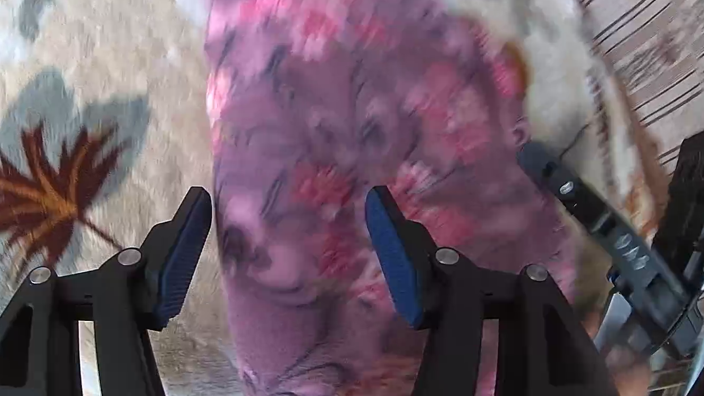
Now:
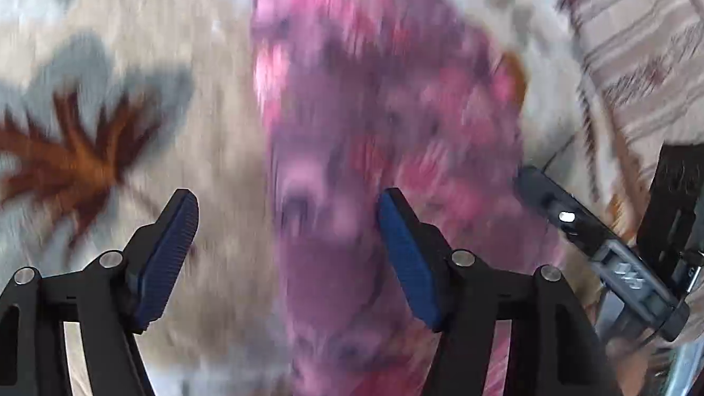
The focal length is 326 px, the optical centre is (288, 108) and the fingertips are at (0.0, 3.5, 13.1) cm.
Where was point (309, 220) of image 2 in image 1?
[249, 257]
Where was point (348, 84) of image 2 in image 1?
[301, 97]
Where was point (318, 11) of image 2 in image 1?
[264, 20]
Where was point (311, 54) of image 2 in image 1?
[253, 67]
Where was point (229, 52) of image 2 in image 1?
[185, 74]
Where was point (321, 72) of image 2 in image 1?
[265, 87]
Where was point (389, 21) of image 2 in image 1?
[355, 23]
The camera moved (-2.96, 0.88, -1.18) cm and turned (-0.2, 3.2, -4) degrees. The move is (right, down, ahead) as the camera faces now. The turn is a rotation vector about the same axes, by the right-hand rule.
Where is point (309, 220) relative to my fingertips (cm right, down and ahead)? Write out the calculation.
Match in image 1: (249, 257)
Lens distortion: small
Corrected for the turn = (249, 257) rotated by (0.2, -3.2, 4) degrees = (220, 253)
Parallax in x = 220 - 309 = -89 px
Pixels from centre = 220 - 288 = -68 px
Depth = (focal length × move right - pixels from centre × move ahead) / parallax = (326 × (-2.96) - (-68) × (-1.18)) / (-89) = (-964.96 - 80.24) / (-89) = -1045.2 / (-89) = 11.7 cm
Right of the camera ≈ 0.8 cm
Down from the camera ≈ 4.2 cm
From the fingertips = (right, down, depth) - fingertips = (0.8, 4.2, 11.7) - (0.0, 3.5, 13.1) = (0.8, 0.7, -1.4) cm
Between the fingers? yes
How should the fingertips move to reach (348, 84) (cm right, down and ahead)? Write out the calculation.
Match in image 1: (301, 97)
Lens distortion: small
Corrected for the turn = (301, 97) rotated by (0.2, -3.2, 4) degrees = (284, 96)
Parallax in x = 284 - 348 = -64 px
Pixels from centre = 284 - 288 = -4 px
Depth = (focal length × move right - pixels from centre × move ahead) / parallax = (326 × (-2.96) - (-4) × (-1.18)) / (-64) = (-964.96 - 4.72) / (-64) = -969.68 / (-64) = 15.2 cm
Right of the camera = (x - centre x) × depth / focal length = (348 - 288) × 15.2 / 326 = 2.8 cm
Down from the camera = (y - centre y) × depth / focal length = (84 - 108) × 15.2 / 326 = -1.1 cm
From the fingertips = (right, down, depth) - fingertips = (2.8, -1.1, 15.2) - (0.0, 3.5, 13.1) = (2.8, -4.6, 2.1) cm
Between the fingers? no
